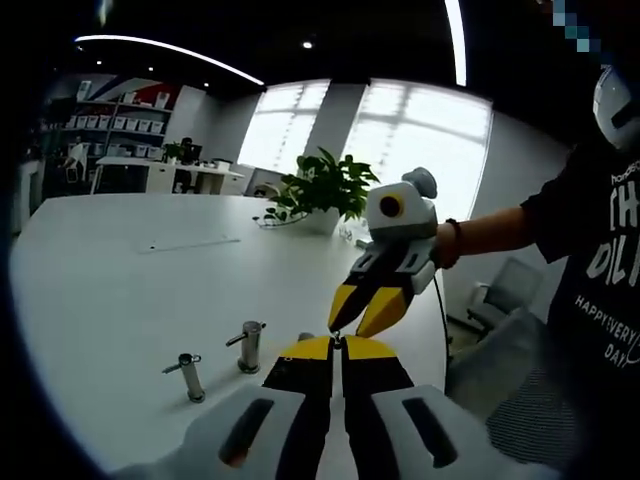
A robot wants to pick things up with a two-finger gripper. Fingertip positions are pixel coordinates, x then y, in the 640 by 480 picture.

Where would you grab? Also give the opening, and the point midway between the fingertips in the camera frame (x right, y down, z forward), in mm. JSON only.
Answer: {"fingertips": [[222, 341], [274, 351]], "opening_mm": 57, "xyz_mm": [-89, 110, 191]}

